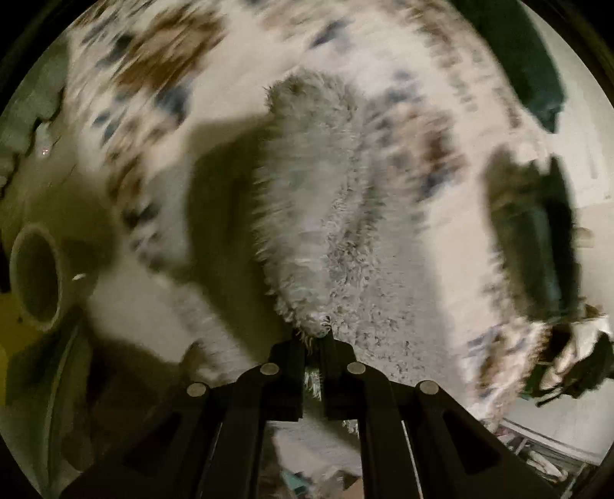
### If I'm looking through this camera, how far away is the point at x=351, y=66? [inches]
7.8

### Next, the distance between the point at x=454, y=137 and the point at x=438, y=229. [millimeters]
147

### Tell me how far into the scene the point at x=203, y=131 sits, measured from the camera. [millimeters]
168

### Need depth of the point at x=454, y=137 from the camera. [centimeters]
25.9

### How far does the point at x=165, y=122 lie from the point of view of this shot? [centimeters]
15.5

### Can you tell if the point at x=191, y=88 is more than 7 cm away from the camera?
Yes

